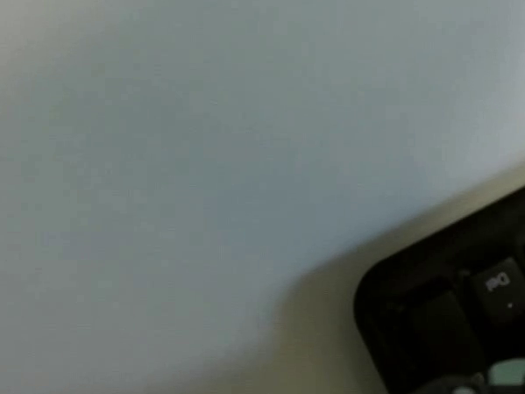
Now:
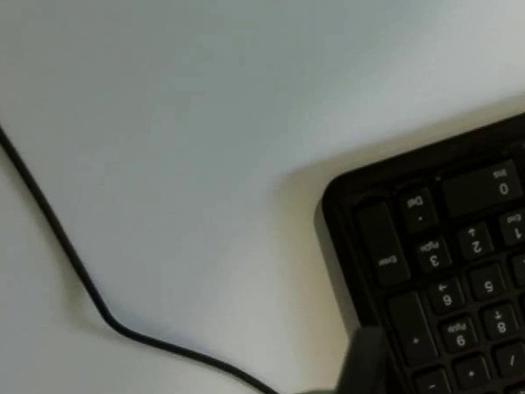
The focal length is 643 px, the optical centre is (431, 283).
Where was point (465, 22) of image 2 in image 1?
[519, 32]
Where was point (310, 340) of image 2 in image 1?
out of view
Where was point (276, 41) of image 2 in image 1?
[261, 97]
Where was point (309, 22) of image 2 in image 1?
[305, 65]
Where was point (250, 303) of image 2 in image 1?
out of view
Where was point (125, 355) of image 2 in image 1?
out of view
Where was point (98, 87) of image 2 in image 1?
[11, 198]
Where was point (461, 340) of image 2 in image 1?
out of view
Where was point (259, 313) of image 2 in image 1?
out of view
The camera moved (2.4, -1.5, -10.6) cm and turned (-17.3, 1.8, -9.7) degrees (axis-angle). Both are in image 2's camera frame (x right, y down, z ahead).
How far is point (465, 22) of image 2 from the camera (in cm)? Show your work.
In image 1: (519, 32)
Lens distortion: small
With the camera's turn undone = (519, 32) rotated by (17.3, -1.8, 9.7) degrees = (580, -205)
Parallax in y = -205 − 22 = -227 px
Pixels from centre = -205 − 283 = -488 px
Depth = (focal length × move down − pixels from centre × move ahead) ÷ parallax = (643 × (-1.5) − (-488) × (-10.6)) ÷ (-227) = (-964.5 − 5172.8) ÷ (-227) = -6137.3 ÷ (-227) = 27.0 cm
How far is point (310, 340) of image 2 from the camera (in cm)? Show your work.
In image 1: out of view, so can't triangulate
Depth ≈ 30.5 cm
